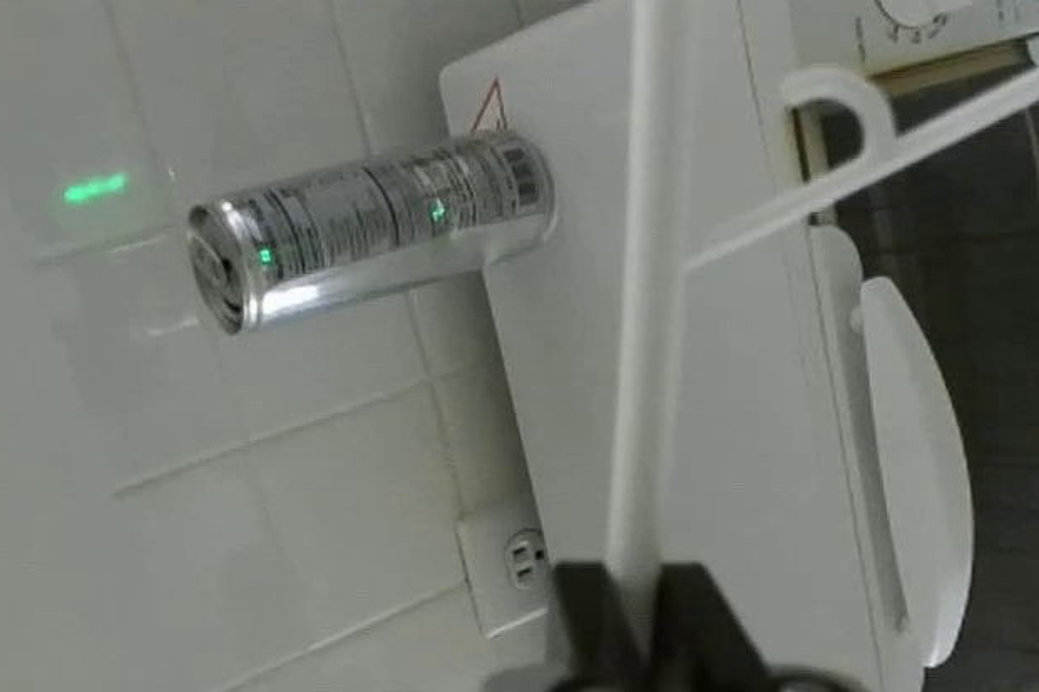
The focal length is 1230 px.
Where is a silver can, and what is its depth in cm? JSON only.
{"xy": [383, 224], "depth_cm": 51.3}
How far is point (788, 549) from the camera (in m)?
0.500
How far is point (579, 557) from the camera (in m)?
0.649
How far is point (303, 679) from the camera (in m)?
0.642
